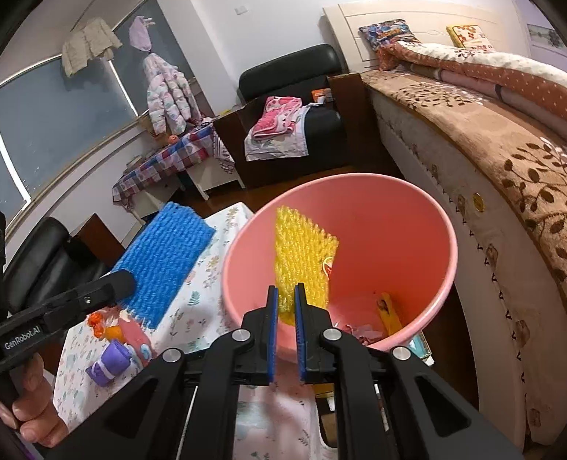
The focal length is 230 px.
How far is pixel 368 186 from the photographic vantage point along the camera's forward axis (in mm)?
256

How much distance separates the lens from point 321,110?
117.2 centimetres

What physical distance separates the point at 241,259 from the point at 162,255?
0.359 feet

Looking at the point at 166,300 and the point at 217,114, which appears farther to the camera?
the point at 217,114

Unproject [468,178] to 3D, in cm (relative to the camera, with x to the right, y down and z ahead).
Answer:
(36.8, -10.6, 33.1)

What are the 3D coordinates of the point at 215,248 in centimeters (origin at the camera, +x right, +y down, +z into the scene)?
(-9.9, 2.7, 31.9)

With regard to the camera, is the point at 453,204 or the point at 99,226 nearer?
the point at 453,204

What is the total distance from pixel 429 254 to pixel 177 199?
2236 mm

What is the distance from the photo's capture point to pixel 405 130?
2.176 ft

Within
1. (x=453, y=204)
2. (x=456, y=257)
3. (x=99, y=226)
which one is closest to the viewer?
(x=456, y=257)

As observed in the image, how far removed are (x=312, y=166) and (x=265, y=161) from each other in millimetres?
291

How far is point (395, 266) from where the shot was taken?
28.7 centimetres

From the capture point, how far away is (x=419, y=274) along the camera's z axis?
22.7cm

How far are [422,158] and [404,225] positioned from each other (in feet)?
1.65

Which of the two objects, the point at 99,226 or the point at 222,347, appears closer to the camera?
the point at 222,347

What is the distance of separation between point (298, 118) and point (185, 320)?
1203mm

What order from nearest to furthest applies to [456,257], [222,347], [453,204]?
[222,347]
[456,257]
[453,204]

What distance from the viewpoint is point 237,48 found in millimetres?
1415

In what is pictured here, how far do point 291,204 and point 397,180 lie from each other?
135 mm

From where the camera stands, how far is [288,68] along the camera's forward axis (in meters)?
1.36

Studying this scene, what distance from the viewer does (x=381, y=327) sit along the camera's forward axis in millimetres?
307

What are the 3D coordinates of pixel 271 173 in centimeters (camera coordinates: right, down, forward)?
(-7.8, -36.2, 140.6)

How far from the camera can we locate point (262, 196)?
56.22 inches
